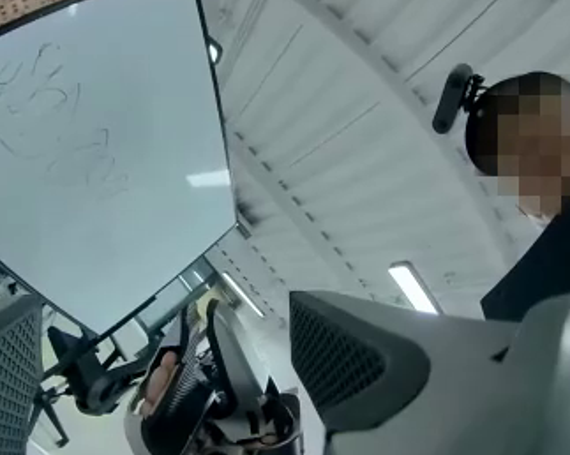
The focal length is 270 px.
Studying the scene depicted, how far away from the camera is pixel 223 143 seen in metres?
0.985

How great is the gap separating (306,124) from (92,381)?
238.5cm

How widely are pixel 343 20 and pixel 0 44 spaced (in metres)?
1.807

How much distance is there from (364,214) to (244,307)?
12.334 ft

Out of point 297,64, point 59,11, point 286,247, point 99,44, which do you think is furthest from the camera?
point 286,247

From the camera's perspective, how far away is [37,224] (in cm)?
50.1

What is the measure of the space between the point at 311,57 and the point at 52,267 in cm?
199.7

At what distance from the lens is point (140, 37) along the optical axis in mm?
479

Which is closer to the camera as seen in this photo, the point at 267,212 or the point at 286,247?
the point at 267,212

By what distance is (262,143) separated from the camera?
107.96 inches

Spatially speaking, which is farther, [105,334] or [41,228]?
[105,334]

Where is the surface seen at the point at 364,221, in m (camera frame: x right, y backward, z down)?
(0.741, -2.672, -0.044)

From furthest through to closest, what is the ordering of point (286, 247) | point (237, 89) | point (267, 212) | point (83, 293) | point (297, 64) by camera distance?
1. point (286, 247)
2. point (267, 212)
3. point (237, 89)
4. point (297, 64)
5. point (83, 293)

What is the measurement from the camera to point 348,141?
2133 mm

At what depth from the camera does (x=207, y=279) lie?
5391 mm

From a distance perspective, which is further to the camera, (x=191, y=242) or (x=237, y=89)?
(x=237, y=89)

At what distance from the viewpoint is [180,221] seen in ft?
3.324

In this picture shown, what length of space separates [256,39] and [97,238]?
1.960 m

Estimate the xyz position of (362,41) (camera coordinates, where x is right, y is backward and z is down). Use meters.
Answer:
(0.566, -1.478, -1.085)

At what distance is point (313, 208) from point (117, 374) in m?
2.344

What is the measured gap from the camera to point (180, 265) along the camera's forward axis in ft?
3.905

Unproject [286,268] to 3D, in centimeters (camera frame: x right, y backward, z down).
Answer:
(3.7, -436.6, 63.9)

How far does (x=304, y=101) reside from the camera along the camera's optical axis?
207.2cm
